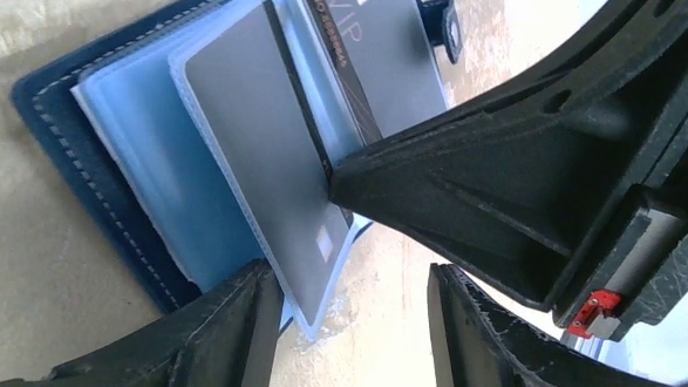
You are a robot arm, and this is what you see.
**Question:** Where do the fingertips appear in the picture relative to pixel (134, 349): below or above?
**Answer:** Above.

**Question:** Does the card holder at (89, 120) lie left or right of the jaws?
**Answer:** Left.

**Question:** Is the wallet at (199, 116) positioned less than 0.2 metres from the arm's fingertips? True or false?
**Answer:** True.

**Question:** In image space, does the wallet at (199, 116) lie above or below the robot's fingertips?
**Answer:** Above.

